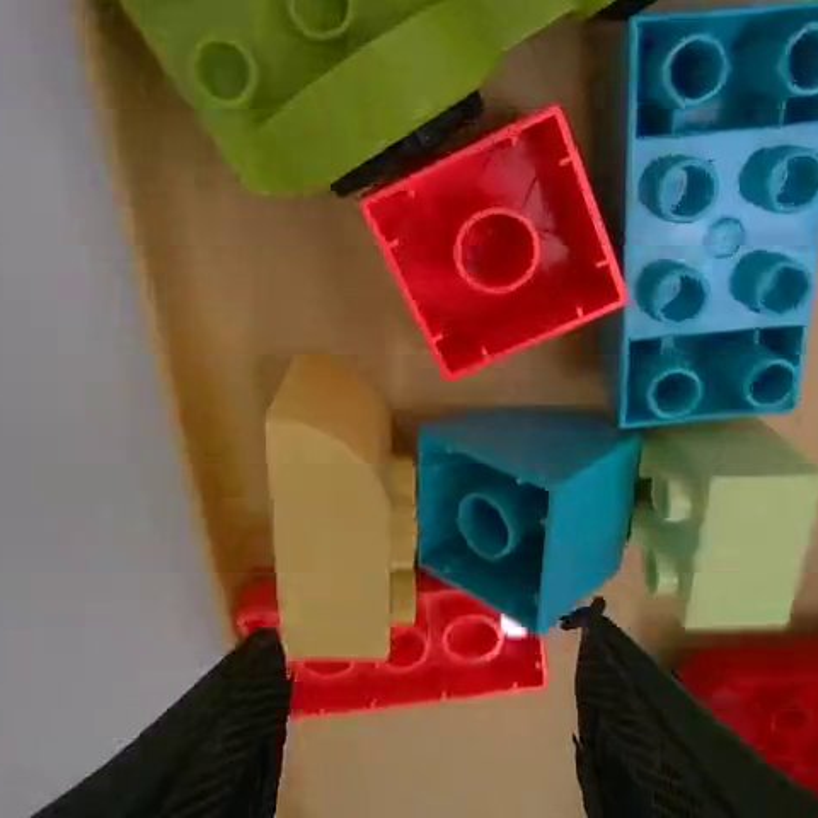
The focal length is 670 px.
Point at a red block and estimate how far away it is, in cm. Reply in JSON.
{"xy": [493, 242], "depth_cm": 11.1}
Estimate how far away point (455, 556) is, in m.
0.137
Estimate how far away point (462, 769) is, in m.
0.191
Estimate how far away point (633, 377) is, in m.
0.122
